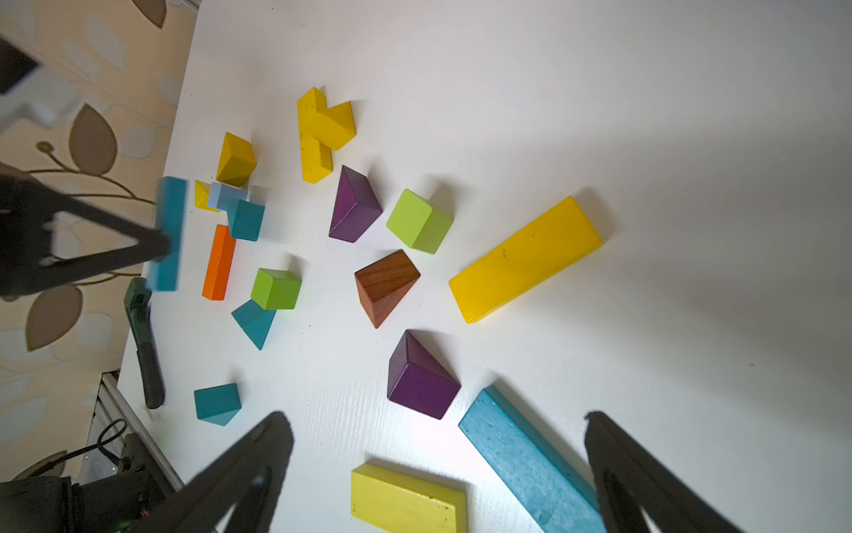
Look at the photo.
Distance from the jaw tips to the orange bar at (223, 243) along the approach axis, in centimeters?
27.3 centimeters along the approach axis.
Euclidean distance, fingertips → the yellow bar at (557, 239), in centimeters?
Estimated at 11.7 centimeters.
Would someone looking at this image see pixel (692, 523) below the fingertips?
Yes.
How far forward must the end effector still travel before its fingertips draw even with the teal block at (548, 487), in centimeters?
The teal block at (548, 487): 2.7 centimeters.
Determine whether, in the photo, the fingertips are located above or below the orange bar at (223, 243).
The fingertips appear below the orange bar at (223, 243) in the photo.
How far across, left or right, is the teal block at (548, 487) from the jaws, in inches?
Close to 2.3 inches right.
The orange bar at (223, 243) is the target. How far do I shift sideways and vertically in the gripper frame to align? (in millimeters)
Go 261 millimeters left and 57 millimeters down.
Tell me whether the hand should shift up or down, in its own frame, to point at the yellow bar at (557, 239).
You'd move up.
